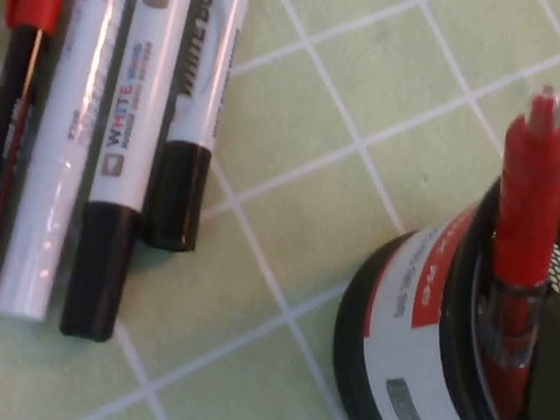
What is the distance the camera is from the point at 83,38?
0.24 m

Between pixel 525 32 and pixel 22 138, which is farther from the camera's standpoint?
pixel 525 32

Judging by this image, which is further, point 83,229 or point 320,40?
point 320,40

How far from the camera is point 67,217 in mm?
235

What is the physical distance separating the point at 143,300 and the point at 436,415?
3.77 inches

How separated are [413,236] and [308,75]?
72mm

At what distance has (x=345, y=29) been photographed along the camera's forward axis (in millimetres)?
283

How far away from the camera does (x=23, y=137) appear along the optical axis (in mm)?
240

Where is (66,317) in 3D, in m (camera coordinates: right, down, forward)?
(-0.059, 0.029, 0.229)

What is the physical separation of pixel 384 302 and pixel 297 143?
0.230ft

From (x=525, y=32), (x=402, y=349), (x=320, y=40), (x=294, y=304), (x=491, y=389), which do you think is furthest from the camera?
(x=525, y=32)

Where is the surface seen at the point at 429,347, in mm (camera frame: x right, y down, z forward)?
(34, 31, 188)

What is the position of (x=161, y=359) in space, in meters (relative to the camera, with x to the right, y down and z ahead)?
(-0.034, 0.043, 0.243)

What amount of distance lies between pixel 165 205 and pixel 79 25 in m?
0.06

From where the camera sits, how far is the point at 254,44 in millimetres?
273

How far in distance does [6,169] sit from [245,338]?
0.279 ft

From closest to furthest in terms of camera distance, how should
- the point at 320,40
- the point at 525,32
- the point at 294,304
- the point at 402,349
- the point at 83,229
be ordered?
the point at 402,349
the point at 83,229
the point at 294,304
the point at 320,40
the point at 525,32

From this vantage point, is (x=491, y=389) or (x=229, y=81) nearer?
(x=491, y=389)

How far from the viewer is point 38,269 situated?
228mm

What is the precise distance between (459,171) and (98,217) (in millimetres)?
123

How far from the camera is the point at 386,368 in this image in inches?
8.40

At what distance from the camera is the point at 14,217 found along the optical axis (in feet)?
0.78

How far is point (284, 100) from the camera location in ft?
0.89
